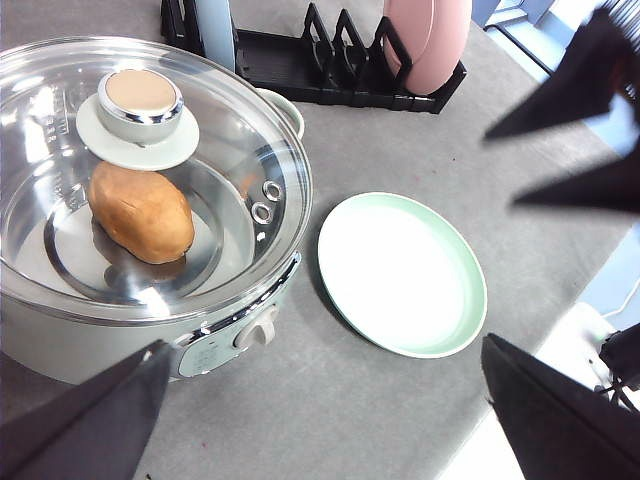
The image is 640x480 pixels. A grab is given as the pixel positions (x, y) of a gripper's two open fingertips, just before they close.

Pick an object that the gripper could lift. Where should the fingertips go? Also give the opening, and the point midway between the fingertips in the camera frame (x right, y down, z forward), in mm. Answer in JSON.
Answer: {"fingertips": [[455, 325], [477, 346]], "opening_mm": 32, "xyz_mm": [146, 106, 498]}

